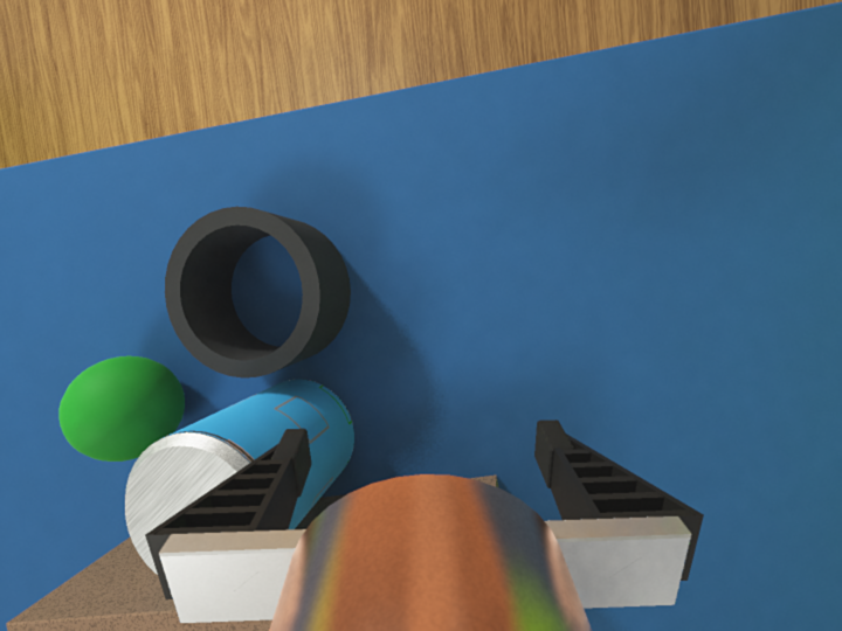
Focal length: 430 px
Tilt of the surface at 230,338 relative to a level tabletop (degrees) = 90
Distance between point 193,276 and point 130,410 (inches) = 3.4
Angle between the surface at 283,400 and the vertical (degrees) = 0
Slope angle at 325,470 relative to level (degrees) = 90
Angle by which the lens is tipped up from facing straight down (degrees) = 12
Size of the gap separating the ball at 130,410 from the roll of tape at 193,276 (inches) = 1.5
